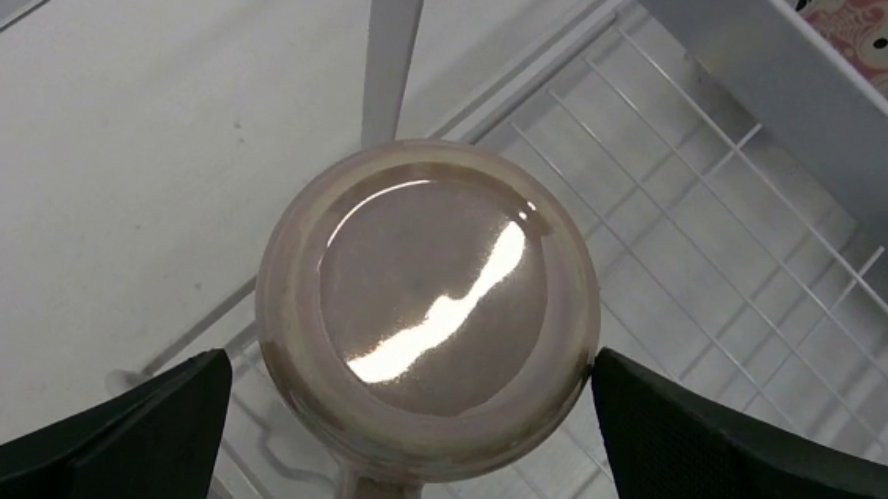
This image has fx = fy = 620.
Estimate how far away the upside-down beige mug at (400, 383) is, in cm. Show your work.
Physical size: about 7.1 cm
Edges: (290, 409), (597, 337)
Apparent size = sqrt((597 - 290)^2 + (409 - 337)^2) = 315 px
Depth = focal length * physical size / apparent size = 620 * 7.1 / 315 = 14.0 cm
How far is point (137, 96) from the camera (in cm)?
31.1
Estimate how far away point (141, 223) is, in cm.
29.8
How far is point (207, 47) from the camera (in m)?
0.322
